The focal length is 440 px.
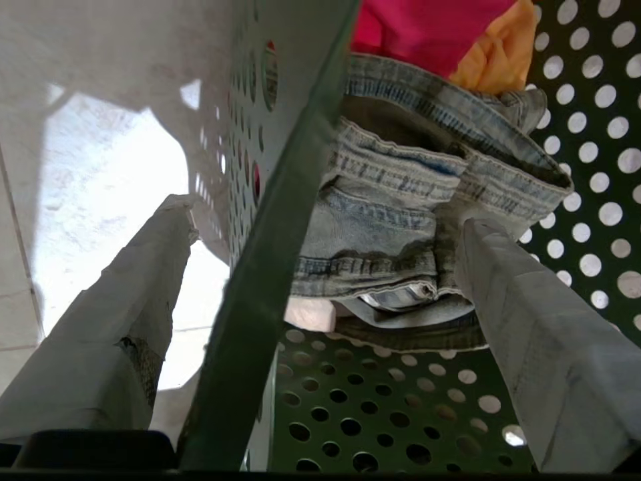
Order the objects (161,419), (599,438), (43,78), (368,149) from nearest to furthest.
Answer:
(599,438)
(368,149)
(43,78)
(161,419)

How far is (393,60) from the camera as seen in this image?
0.282 metres

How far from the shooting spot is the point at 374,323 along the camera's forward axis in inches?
12.75

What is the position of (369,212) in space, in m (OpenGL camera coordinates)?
(0.028, 0.017, -0.258)

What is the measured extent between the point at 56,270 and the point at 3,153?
0.117 meters

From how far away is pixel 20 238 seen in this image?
0.388 metres

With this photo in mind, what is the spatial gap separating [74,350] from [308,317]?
0.283 meters

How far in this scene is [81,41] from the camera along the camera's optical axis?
0.356 metres

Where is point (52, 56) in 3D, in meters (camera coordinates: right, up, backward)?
(-0.228, 0.157, -0.352)

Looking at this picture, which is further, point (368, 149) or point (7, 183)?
point (7, 183)

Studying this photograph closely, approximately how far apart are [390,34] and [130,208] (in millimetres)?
278

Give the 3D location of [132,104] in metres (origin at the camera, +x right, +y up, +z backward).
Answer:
(-0.171, 0.123, -0.382)

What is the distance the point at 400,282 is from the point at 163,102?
0.275m

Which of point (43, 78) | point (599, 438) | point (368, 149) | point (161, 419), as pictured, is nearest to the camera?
point (599, 438)

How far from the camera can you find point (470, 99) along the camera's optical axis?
0.272 meters

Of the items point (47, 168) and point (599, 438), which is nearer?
point (599, 438)

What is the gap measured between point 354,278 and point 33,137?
314 millimetres

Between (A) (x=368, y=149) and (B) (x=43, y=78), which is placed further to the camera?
(B) (x=43, y=78)

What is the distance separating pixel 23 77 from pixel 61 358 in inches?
15.04

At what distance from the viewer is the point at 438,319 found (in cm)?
30.3

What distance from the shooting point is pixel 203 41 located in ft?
1.261

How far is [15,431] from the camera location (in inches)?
2.36

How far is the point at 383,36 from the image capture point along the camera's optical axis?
292 mm
